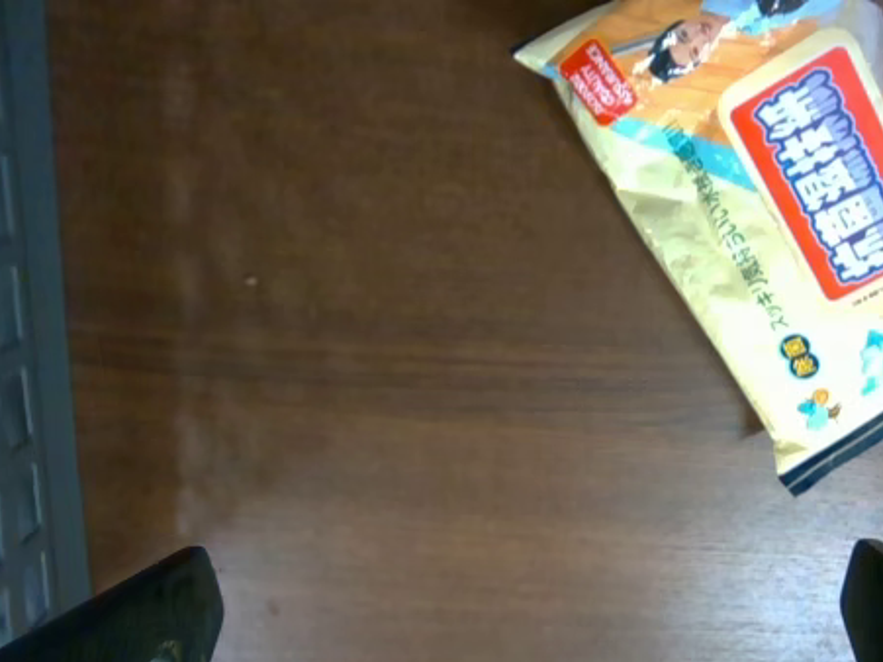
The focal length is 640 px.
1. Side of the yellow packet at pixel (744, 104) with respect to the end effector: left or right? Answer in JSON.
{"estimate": "right"}
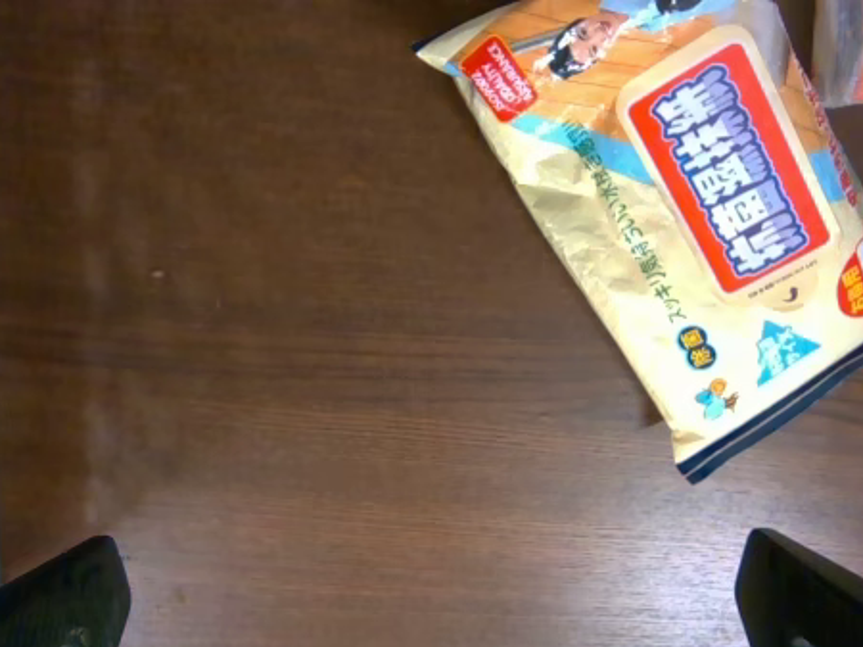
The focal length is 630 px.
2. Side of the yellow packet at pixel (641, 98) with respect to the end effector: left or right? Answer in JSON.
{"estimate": "right"}
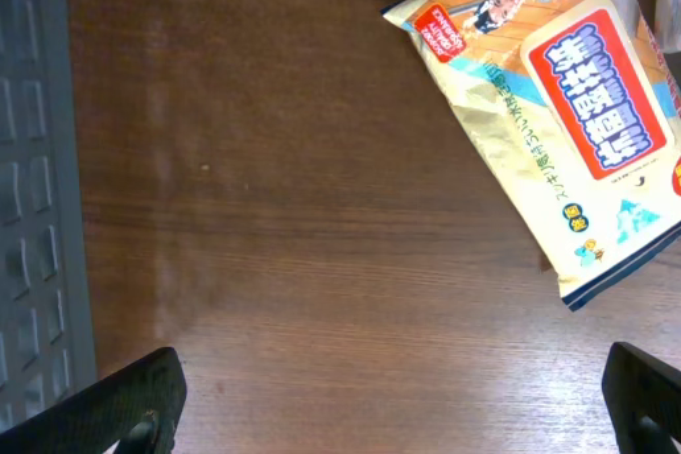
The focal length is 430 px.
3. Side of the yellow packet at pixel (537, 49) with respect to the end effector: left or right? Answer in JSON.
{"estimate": "right"}
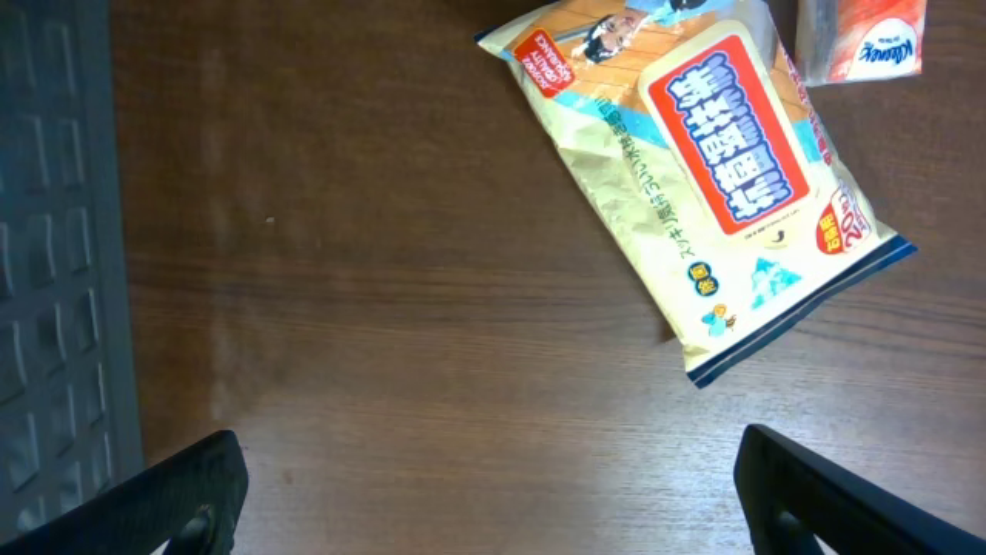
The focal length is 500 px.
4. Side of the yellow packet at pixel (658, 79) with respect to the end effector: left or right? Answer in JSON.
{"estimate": "right"}
